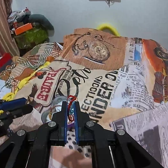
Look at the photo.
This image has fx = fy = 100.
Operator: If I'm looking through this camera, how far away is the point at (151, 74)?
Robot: 37.3 cm.
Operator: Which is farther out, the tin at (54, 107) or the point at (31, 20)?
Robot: The point at (31, 20).
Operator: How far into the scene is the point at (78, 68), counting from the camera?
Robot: 49.1 cm.
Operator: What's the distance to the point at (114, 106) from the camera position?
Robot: 26.9 cm.
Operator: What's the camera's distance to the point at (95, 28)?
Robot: 123.5 cm.
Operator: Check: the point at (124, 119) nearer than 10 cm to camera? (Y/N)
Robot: N.
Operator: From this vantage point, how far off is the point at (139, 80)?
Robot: 31.9 cm.
